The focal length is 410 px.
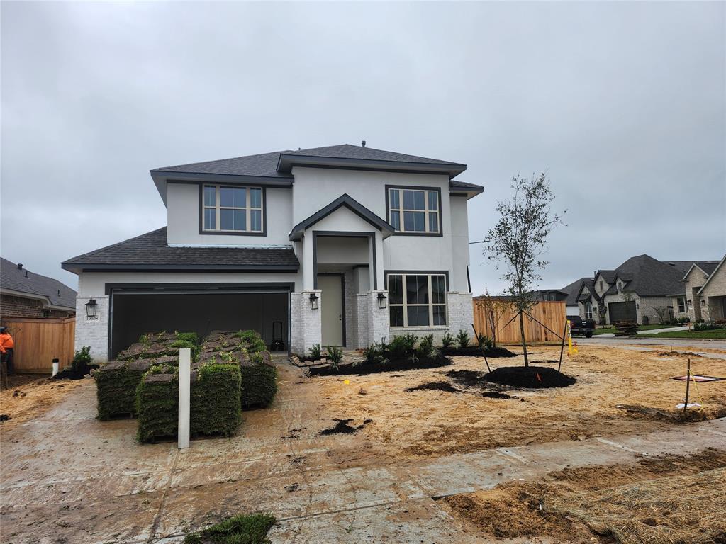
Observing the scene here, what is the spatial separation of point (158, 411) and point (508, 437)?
476 cm

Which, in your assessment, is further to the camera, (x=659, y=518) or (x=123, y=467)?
(x=123, y=467)

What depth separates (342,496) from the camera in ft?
12.6

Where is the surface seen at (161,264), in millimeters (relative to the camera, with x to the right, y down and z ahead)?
(-6350, -234, 13047)

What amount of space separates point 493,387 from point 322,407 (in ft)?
11.9

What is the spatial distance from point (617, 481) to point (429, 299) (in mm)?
11804

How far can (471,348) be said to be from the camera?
1481 centimetres

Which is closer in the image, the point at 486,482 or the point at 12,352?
the point at 486,482

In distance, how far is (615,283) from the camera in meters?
39.9

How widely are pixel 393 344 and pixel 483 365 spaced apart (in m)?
2.87

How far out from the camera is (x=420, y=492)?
386 cm

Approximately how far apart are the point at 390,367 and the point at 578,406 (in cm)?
511

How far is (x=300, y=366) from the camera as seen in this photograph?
12367 mm

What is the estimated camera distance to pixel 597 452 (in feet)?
15.7

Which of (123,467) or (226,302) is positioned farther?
(226,302)

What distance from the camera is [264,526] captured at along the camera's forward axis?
3.28 m

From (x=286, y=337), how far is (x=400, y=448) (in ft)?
43.9

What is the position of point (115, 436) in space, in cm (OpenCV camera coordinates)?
(-366, 244, 612)

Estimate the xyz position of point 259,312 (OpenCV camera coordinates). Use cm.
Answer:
(-462, 183, 1858)

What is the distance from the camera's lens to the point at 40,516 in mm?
3734

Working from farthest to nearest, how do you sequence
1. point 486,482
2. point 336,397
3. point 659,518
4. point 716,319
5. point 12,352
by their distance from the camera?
point 716,319 > point 12,352 > point 336,397 > point 486,482 > point 659,518

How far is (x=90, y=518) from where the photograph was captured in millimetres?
3645

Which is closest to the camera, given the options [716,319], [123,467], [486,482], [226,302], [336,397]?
[486,482]
